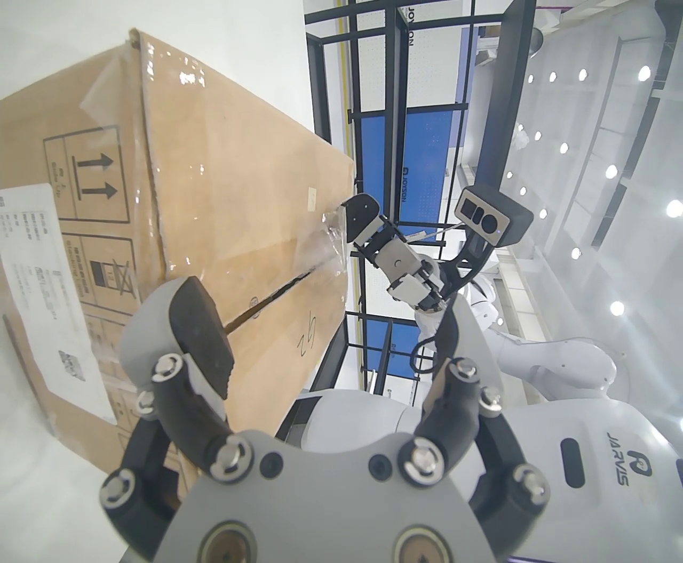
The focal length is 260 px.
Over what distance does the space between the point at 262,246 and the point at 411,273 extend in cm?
16.6

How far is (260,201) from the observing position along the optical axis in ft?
0.48

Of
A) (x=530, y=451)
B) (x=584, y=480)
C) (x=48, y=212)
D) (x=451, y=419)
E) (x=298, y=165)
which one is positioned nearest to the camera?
(x=451, y=419)

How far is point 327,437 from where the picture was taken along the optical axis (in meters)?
0.52

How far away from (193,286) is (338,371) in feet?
6.07

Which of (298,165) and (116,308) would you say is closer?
(116,308)

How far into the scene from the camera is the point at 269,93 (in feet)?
1.35

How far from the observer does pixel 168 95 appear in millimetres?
85

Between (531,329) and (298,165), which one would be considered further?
(531,329)

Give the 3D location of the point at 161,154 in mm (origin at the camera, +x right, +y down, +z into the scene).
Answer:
(-58, -47, 88)

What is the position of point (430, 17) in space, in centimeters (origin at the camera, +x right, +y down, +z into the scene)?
(89.0, -229.6, 200.3)

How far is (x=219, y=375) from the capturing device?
0.09m

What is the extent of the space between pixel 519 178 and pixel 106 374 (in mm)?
6922

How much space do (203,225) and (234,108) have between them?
0.06m

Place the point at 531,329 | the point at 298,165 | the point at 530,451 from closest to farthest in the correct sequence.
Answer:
1. the point at 298,165
2. the point at 530,451
3. the point at 531,329

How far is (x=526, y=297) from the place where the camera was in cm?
471.7

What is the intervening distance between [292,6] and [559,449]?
85.6 centimetres

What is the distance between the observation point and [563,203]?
170.09 inches

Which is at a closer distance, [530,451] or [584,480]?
[584,480]

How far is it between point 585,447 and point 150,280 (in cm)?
53.2

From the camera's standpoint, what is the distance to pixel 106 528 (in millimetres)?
214

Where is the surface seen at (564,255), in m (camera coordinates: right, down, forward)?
(4.415, -0.576, 4.499)

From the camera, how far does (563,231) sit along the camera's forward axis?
4.52 m
